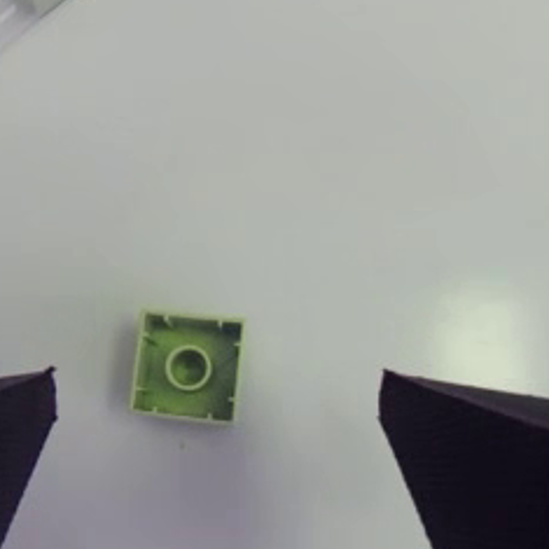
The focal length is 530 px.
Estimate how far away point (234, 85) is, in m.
0.205
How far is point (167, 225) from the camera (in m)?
0.189
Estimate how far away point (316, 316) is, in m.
0.177
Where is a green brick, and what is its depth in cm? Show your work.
Pixel: (185, 377)
Edge pixels: (136, 362), (236, 372)
Size in pixels = sqrt((236 - 136)^2 + (372 - 362)^2) = 100 px
Physical size: about 3.0 cm
Distance = focal length * physical size / size in pixels = 530 * 3.0 / 100 = 15.9 cm
